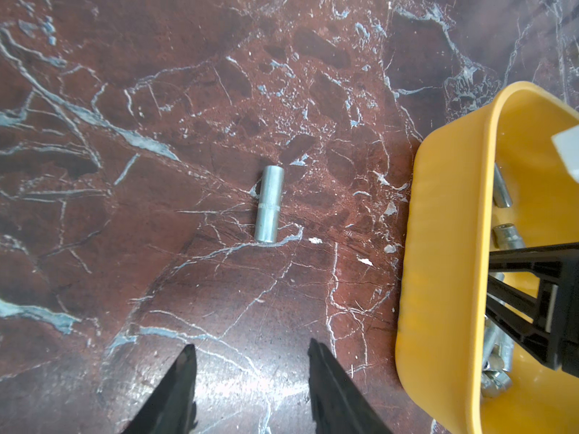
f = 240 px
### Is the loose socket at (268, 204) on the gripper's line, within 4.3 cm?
yes

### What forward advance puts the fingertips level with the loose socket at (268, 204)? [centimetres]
Along where the gripper points, the separation between its tips and the loose socket at (268, 204) is 8.3 cm.

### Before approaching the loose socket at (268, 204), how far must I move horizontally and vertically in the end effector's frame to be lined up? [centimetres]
To line the gripper up with the loose socket at (268, 204) in its own frame, it should move 1.0 cm right and 2.2 cm up.

